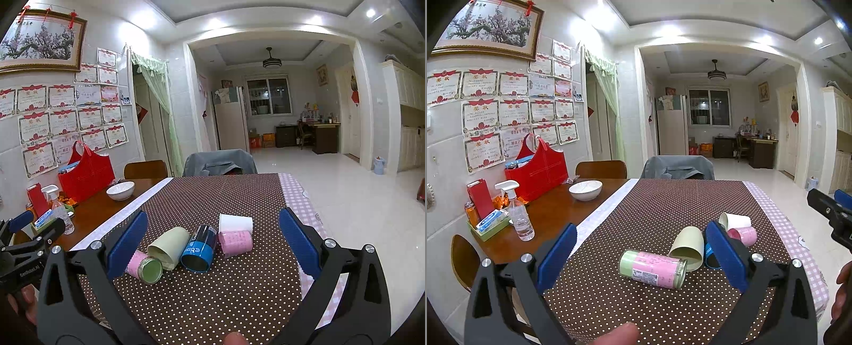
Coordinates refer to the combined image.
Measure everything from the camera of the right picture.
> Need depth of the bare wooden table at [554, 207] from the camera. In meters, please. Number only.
0.676
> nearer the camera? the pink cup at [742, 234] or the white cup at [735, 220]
pink cup
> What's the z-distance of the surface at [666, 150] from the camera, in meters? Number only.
3.982
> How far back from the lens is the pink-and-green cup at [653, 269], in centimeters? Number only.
27.5
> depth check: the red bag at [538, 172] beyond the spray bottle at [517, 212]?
Yes.
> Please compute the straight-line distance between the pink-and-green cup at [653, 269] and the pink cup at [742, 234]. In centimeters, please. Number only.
23.7
